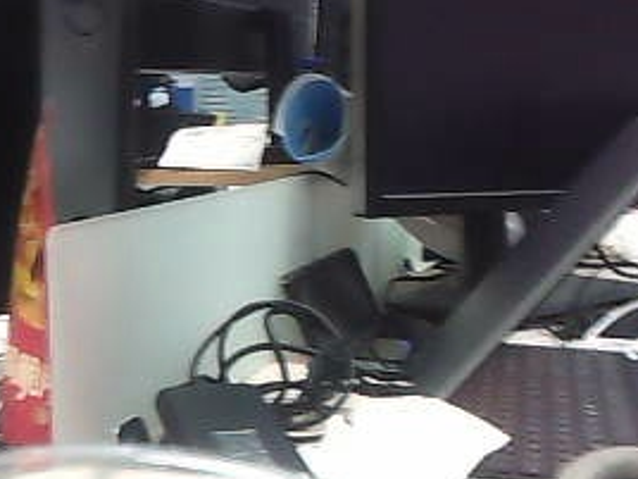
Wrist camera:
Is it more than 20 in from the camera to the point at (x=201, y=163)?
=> yes
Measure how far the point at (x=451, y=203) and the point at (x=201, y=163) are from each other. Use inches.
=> I'd say 10.0 in.
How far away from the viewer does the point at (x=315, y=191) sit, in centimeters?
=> I'd say 103.6 cm.
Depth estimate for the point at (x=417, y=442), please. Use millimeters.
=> 578 mm.
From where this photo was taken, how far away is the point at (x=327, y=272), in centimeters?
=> Approximately 104.6 cm.
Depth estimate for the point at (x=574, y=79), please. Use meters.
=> Around 1.193 m.
